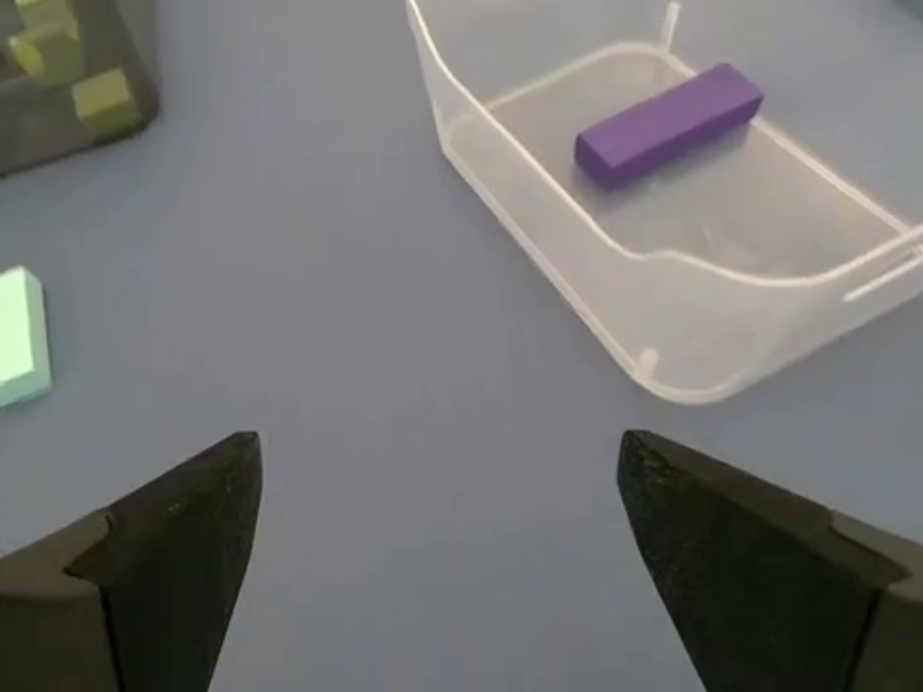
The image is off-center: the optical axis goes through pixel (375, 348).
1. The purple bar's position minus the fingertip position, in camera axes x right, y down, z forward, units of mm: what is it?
[112, -111, 142]
